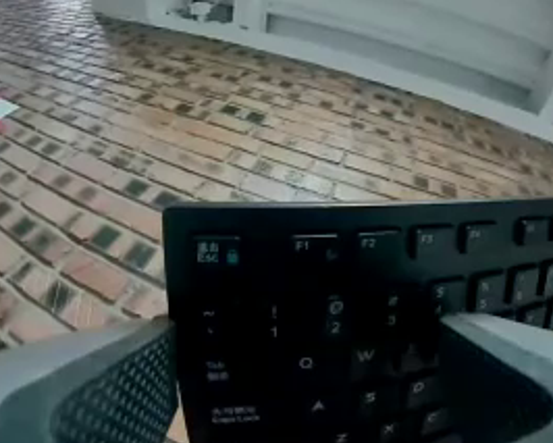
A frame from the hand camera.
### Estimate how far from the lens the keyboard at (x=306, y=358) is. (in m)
approximately 0.098 m

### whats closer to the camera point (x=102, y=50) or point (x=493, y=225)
point (x=493, y=225)

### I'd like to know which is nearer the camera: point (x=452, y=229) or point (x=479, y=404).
point (x=479, y=404)

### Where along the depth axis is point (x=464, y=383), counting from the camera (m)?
approximately 0.082 m

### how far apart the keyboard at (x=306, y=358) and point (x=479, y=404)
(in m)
approximately 0.053 m

